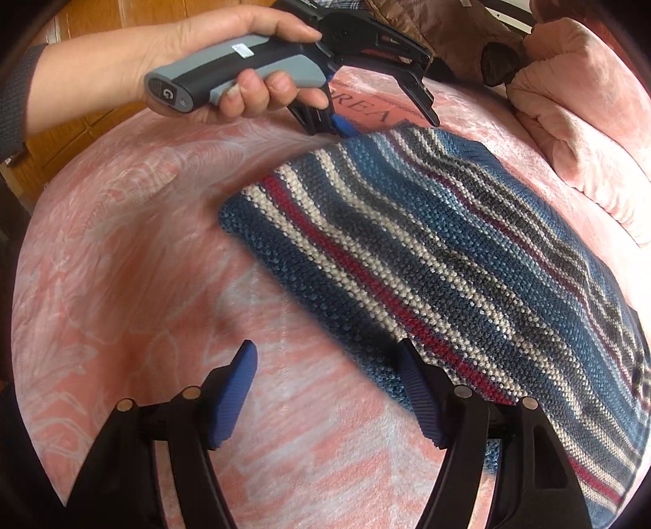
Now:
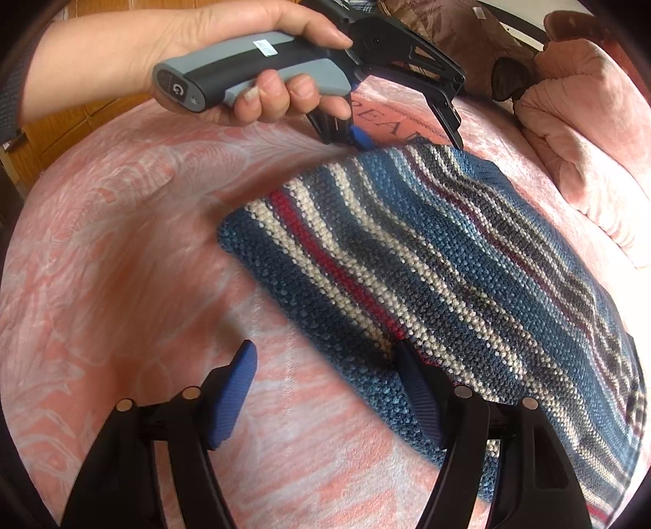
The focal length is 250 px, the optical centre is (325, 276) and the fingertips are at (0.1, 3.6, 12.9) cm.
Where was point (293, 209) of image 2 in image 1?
[284, 190]
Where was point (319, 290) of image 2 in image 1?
[307, 257]
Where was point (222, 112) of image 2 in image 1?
[210, 111]
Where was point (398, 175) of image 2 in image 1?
[381, 157]
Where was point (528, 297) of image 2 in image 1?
[512, 260]
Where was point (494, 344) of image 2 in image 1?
[478, 303]
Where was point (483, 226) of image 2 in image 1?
[465, 198]
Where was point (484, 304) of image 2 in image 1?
[465, 266]
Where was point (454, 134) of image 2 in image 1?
[429, 112]
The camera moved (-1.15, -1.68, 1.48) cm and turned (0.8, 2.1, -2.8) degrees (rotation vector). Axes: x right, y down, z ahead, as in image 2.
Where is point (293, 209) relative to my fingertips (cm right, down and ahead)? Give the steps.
Match in image 1: (284, 190)
Lens distortion: too large to triangulate
Estimated depth ≈ 15.3 cm
Right of the camera ≈ -2.0 cm
Down from the camera ≈ -4.3 cm
From the fingertips = (right, down, depth) - fingertips = (-2.0, -4.3, 15.3) - (0.1, 3.6, 12.9) = (-2.1, -7.9, 2.4) cm
Would closing now pinch that exact spot? no
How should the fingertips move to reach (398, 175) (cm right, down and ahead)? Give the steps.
Match in image 1: (381, 157)
Lens distortion: large, but it has little effect on this depth
With the camera's turn undone = (381, 157) rotated by (-0.8, -2.1, 2.8) degrees = (377, 165)
Disparity in x = 377 - 398 = -21 px
Pixels from centre = 377 - 325 = 52 px
Depth = (focal length * move right - pixels from centre * move ahead) / disparity = (250 * (-1.15) - 52 * 1.48) / (-21) = (-287.5 - 76.96) / (-21) = -364.46 / (-21) = 17.4 cm
Right of the camera ≈ 5.6 cm
Down from the camera ≈ -7.8 cm
From the fingertips = (right, down, depth) - fingertips = (5.6, -7.8, 17.4) - (0.1, 3.6, 12.9) = (5.5, -11.4, 4.5) cm
Would closing now pinch that exact spot? no
